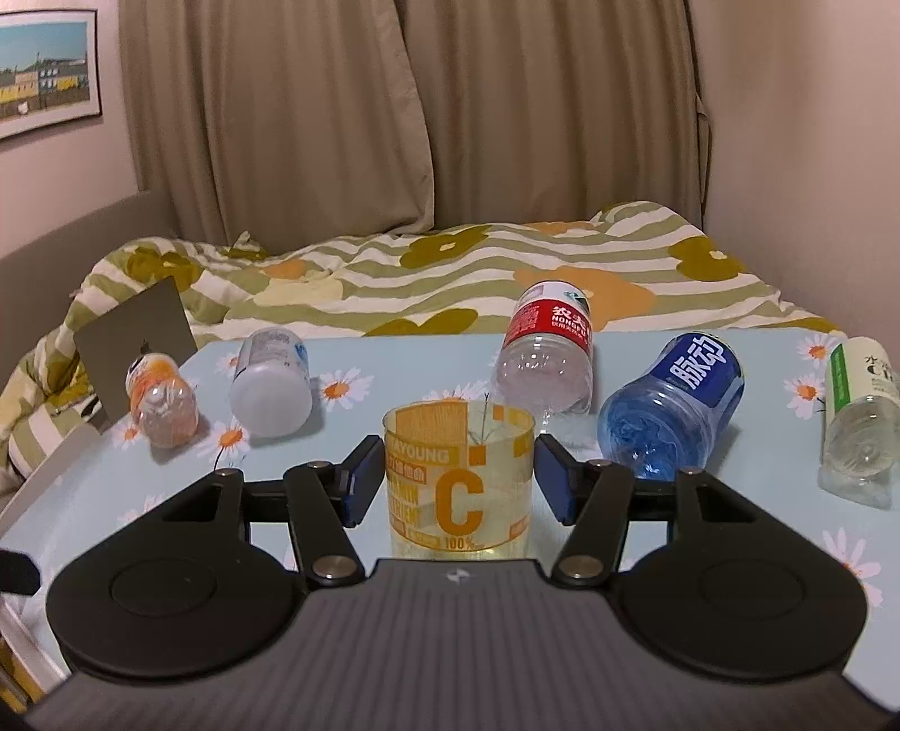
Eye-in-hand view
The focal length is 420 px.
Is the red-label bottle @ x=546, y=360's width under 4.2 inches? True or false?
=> true
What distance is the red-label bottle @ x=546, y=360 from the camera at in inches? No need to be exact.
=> 9 inches
